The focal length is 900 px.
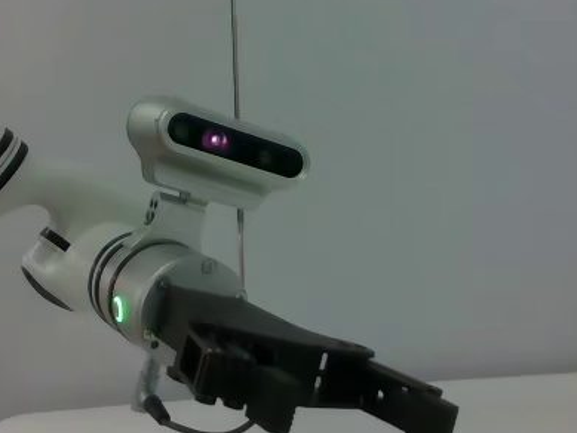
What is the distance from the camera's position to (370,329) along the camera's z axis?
2.760 feet

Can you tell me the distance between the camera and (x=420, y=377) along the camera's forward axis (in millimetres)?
857

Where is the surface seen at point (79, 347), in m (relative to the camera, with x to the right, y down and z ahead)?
(-0.185, 0.116, 0.800)

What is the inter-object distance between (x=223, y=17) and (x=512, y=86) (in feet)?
0.891

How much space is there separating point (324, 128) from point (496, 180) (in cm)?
17.1

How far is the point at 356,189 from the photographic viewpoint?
816mm

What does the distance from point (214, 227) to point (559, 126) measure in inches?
13.16

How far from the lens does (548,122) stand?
834 millimetres

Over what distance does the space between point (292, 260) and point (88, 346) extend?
0.197 metres

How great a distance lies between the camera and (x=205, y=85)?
30.63 inches

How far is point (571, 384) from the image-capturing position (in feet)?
2.759

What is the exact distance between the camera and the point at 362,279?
2.729 ft

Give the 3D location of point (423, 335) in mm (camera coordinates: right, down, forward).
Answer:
(128, 113, 851)

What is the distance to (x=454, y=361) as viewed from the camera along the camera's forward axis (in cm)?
86.0

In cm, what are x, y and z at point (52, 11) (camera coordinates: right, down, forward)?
(-19.6, -17.1, 74.8)

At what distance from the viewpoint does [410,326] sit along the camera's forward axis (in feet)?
2.779

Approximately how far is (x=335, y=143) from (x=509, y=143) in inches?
6.47

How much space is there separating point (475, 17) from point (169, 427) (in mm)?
446
